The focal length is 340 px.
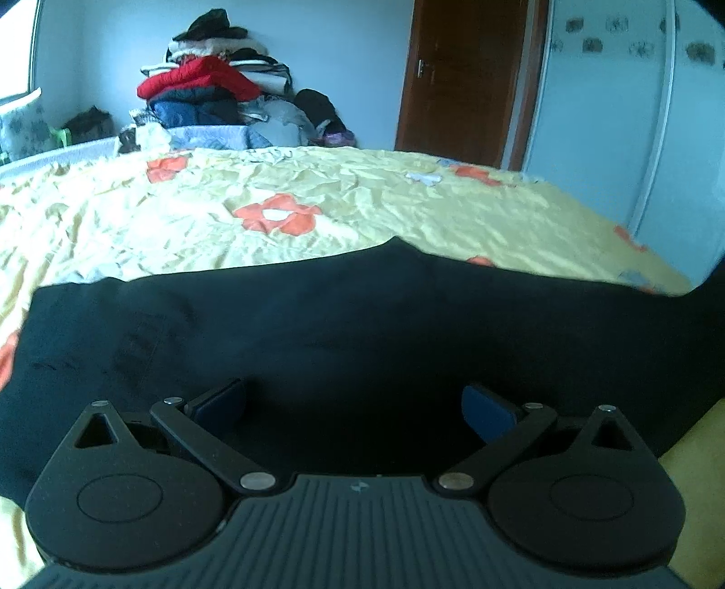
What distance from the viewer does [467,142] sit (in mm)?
2251

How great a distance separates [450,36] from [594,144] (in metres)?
1.621

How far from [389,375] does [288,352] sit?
5.3cm

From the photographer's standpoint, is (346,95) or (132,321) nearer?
(132,321)

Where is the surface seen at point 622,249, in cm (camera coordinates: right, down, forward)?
(40.6, -8.1, 39.5)

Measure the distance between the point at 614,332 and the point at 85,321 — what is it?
37.7 cm

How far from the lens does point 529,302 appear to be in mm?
238

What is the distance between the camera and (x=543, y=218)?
1.416ft

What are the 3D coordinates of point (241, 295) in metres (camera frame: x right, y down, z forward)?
(-0.074, -0.005, 0.205)

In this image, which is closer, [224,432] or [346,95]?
[224,432]

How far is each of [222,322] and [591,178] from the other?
1.228 metres

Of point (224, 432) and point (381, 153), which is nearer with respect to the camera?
point (224, 432)

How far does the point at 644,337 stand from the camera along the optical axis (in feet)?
0.703

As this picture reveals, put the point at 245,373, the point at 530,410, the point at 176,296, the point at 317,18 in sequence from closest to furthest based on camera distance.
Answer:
1. the point at 530,410
2. the point at 245,373
3. the point at 176,296
4. the point at 317,18

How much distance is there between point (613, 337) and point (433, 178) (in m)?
0.392

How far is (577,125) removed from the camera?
3.050 feet

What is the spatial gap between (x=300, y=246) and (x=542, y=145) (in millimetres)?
1384

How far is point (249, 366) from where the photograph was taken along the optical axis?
160 millimetres

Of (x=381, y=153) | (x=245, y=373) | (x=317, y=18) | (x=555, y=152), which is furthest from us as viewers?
(x=317, y=18)

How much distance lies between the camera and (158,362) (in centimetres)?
14.8

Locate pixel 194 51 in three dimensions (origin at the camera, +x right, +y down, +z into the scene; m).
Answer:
(-0.968, -1.479, 1.392)

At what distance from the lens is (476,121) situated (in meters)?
2.156

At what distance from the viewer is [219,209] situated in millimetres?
342
